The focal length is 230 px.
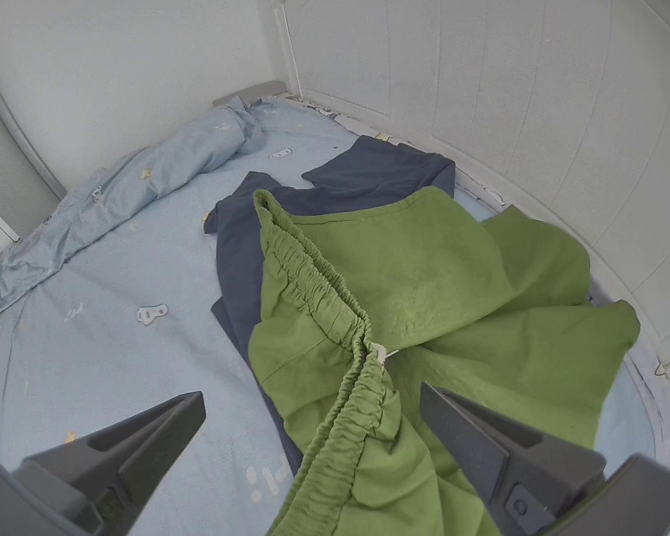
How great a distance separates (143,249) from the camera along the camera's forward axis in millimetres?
350

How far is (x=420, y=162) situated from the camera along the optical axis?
0.39 metres

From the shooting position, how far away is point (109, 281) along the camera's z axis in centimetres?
30.9

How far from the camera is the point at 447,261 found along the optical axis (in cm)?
22.0

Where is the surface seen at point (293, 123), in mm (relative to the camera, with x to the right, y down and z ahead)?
(-110, -417, 606)

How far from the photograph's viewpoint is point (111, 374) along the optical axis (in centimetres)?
20.8

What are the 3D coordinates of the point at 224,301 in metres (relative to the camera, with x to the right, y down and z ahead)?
(-0.135, 0.041, 0.264)

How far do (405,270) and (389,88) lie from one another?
0.44 metres

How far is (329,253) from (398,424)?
199mm

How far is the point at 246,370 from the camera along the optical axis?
220 millimetres

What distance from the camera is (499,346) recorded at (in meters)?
0.19

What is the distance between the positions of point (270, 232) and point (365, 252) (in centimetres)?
11.1

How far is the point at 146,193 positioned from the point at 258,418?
0.54 metres

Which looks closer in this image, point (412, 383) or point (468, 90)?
point (412, 383)

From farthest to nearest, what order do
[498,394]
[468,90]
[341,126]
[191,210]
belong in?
1. [341,126]
2. [191,210]
3. [468,90]
4. [498,394]

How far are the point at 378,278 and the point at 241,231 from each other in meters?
0.20

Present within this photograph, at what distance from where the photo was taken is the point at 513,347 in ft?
0.60

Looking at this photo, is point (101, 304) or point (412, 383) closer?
point (412, 383)

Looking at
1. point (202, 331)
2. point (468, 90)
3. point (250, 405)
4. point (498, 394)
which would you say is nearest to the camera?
point (498, 394)

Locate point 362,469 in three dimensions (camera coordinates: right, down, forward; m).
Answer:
(0.020, 0.116, 0.109)

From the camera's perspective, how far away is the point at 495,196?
1.113ft

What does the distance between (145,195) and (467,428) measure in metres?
0.65

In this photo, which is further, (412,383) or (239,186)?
(239,186)
